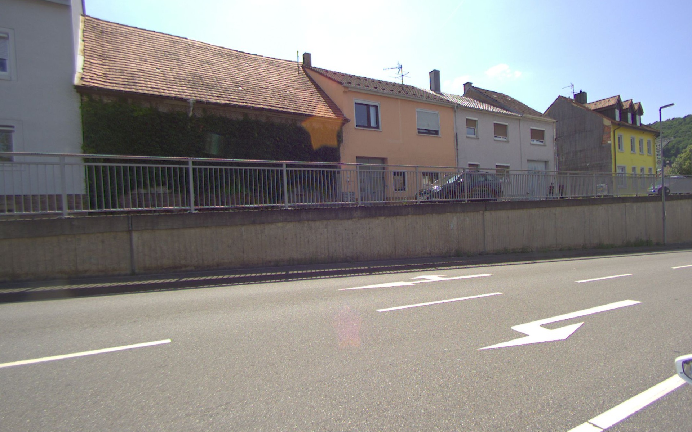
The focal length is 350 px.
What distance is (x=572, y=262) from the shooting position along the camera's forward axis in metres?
12.1

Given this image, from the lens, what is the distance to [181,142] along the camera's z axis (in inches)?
561

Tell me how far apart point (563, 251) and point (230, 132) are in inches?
595

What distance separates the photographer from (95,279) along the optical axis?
7.40 metres

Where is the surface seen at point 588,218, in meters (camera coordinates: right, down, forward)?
(12.38, -0.01, 18.36)

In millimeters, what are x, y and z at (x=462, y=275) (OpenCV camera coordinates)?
(2955, 1409, 9162)

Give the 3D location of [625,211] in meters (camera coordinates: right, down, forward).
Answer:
(16.00, -0.39, 20.52)

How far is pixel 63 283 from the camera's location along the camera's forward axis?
6.92 metres

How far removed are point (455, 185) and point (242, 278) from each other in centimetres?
876

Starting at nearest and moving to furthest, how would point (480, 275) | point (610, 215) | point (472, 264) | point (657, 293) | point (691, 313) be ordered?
point (691, 313)
point (657, 293)
point (480, 275)
point (472, 264)
point (610, 215)

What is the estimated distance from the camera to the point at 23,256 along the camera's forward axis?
23.2 feet

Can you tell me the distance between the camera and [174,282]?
294 inches

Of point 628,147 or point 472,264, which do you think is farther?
point 628,147

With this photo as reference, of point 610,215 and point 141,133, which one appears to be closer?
point 141,133

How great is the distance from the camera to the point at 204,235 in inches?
347

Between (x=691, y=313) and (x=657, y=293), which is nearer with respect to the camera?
(x=691, y=313)

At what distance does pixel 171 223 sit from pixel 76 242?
5.98 ft

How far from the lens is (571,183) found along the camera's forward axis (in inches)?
695

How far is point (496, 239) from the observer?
14564mm

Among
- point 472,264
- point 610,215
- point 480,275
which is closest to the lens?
point 480,275

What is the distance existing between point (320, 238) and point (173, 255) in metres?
3.91

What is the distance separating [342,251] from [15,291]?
23.9 feet

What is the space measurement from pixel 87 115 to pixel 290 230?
8.94 metres
